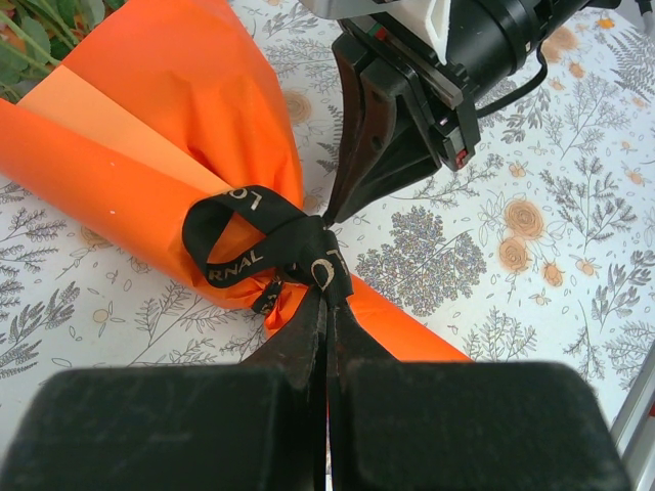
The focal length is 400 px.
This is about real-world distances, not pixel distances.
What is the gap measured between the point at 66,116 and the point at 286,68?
0.20 m

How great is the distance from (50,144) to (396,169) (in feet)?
0.68

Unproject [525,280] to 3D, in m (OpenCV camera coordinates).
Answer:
(0.172, 0.029, 0.340)

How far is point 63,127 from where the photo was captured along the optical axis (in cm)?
23.6

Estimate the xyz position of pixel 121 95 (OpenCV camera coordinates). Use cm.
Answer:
(-13.6, -10.1, 26.6)

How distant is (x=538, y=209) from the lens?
1.224 feet

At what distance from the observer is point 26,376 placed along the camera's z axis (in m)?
0.24

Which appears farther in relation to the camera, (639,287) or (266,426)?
(639,287)

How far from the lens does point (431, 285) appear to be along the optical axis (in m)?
0.32

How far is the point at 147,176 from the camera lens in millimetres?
240

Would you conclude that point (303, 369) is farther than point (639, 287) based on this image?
No

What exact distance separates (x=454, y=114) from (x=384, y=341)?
0.419 ft

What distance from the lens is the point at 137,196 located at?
236 millimetres

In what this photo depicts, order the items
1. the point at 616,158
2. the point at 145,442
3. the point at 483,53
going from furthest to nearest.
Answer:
the point at 616,158, the point at 483,53, the point at 145,442

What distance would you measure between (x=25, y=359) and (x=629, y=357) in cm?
45.0

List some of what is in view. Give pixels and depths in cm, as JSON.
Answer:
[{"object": "orange paper", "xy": [154, 113], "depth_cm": 26.6}]

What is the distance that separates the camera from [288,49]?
39.2 centimetres

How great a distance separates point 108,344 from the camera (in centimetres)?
26.1
